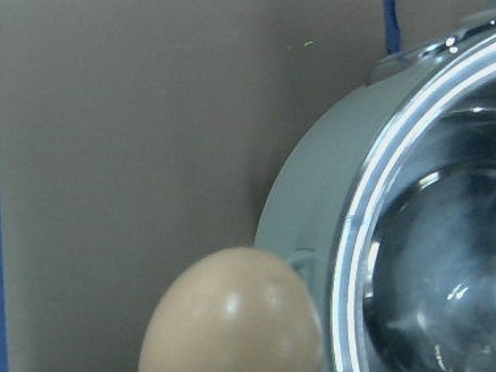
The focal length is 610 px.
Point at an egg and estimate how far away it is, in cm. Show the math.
Location: (232, 339)
Edges: (139, 364), (319, 364)
Size in pixels = 319 - 139 = 180 px
Physical size ~ 4.3 cm
Depth = focal length * physical size / size in pixels = 610 * 4.3 / 180 = 14.6 cm
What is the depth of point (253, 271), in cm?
14.3
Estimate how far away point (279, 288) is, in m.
0.141
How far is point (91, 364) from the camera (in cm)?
34.7
